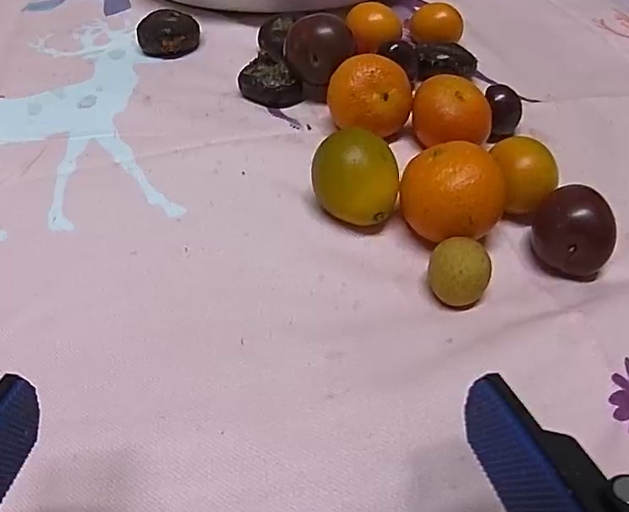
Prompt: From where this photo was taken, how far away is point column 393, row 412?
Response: Somewhere near 6.2 inches.

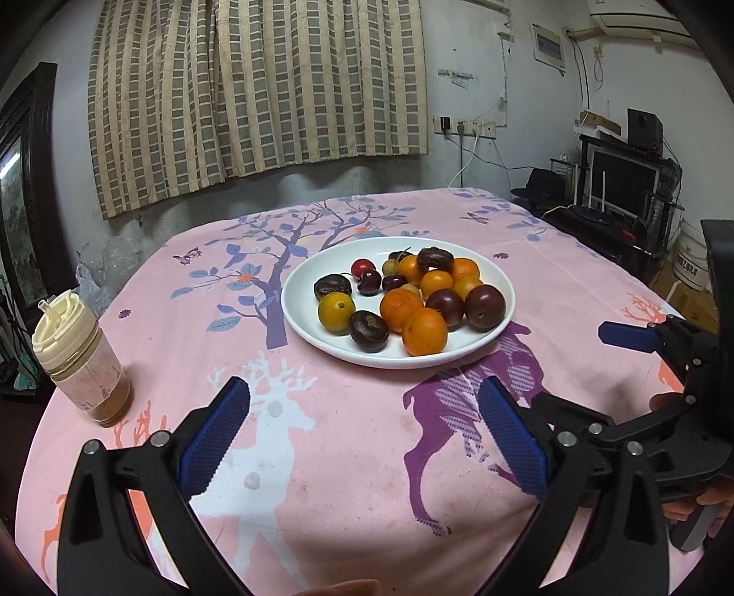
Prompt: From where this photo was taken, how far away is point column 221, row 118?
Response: Somewhere near 28.4 inches.

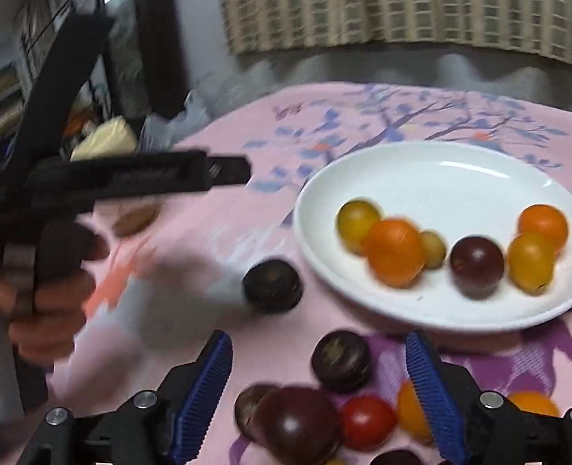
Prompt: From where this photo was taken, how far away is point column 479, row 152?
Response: Somewhere near 11.9 inches.

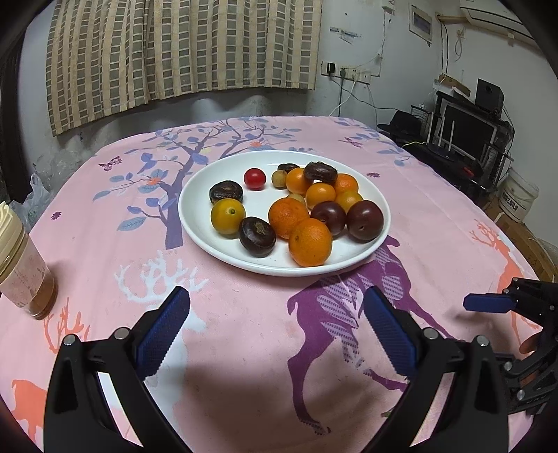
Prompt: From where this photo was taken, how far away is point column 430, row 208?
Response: Somewhere near 11.6 inches.

